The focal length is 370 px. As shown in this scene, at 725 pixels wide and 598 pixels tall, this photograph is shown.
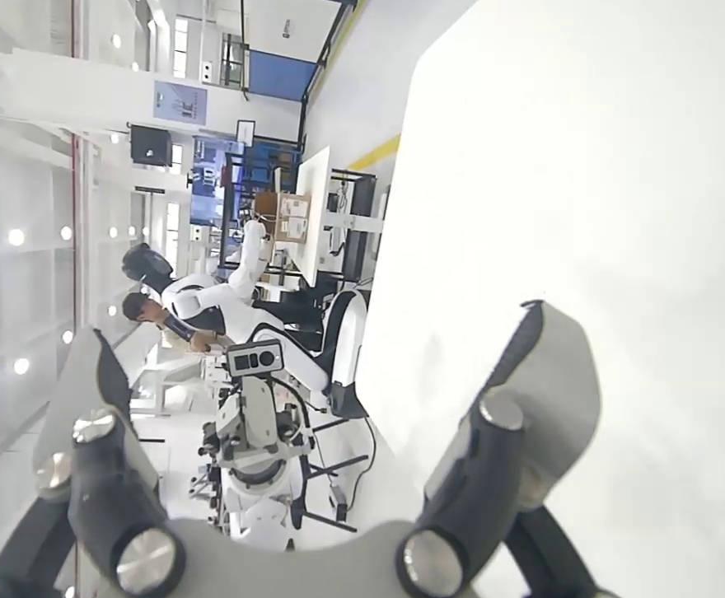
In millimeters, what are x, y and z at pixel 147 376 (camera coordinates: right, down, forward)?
(-2831, 1008, 4485)

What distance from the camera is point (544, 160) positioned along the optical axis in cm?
32.5

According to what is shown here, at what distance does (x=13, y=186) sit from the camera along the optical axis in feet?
10.185

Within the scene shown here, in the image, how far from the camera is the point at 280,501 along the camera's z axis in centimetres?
44.7

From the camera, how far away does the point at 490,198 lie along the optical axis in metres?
0.387

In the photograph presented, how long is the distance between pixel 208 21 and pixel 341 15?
2760mm

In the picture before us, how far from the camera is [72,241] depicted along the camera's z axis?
402.0 centimetres

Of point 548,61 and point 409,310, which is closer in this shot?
point 548,61

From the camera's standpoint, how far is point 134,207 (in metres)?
4.828

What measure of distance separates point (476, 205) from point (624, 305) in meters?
0.191

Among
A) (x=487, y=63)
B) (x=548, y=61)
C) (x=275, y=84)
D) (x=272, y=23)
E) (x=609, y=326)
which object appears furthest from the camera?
(x=275, y=84)

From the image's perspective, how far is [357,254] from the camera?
2506mm

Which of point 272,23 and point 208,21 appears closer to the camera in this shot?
point 272,23

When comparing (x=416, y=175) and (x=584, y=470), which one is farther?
(x=416, y=175)

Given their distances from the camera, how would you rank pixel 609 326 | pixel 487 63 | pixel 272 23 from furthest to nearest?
pixel 272 23 → pixel 487 63 → pixel 609 326

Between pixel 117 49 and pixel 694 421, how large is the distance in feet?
19.975

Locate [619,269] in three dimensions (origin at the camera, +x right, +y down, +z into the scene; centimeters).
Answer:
(16.5, -1.9, 26.1)

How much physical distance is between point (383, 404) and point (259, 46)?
177.00 inches

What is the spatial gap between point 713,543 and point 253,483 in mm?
357

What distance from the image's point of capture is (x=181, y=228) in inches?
197.54

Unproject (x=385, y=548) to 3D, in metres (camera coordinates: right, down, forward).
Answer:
(0.004, 0.046, 0.067)

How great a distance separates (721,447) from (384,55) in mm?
2922

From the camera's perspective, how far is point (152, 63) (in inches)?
190.08
